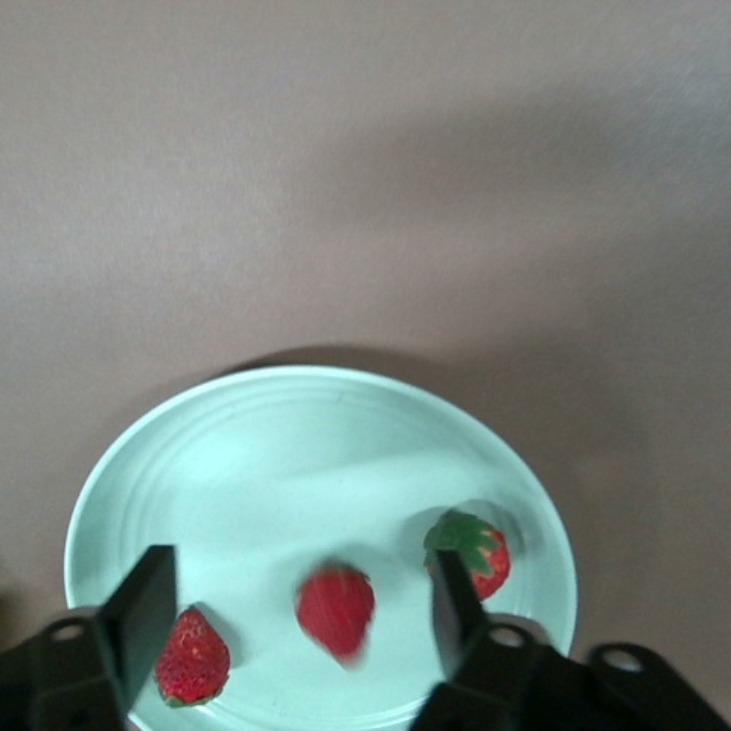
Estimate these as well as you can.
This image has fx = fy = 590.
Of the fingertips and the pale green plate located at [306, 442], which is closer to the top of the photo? the pale green plate located at [306, 442]
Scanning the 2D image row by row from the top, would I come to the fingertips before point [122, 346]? no
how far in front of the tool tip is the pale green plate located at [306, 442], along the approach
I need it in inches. 2.6 in
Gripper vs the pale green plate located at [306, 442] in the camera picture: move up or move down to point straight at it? up
